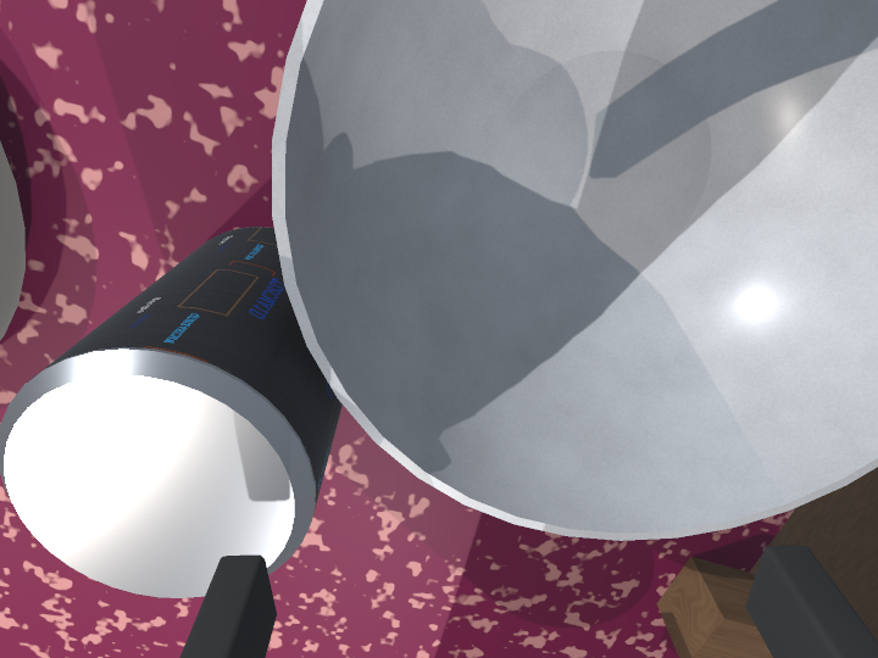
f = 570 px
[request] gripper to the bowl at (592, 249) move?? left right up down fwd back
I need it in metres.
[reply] Head 0.044 meters right, 0.032 meters up and 0.123 meters forward.
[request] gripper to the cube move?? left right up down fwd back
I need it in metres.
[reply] Head 0.112 meters right, 0.136 meters down and 0.092 meters forward.
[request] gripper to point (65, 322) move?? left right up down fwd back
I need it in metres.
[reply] Head 0.168 meters left, 0.001 meters up and 0.125 meters forward.
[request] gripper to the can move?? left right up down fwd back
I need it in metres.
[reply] Head 0.073 meters left, 0.028 meters up and 0.017 meters forward.
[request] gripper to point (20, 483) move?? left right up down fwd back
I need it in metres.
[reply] Head 0.112 meters left, 0.013 meters up and 0.016 meters forward.
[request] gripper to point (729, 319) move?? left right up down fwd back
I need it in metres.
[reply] Head 0.093 meters right, 0.012 meters up and 0.104 meters forward.
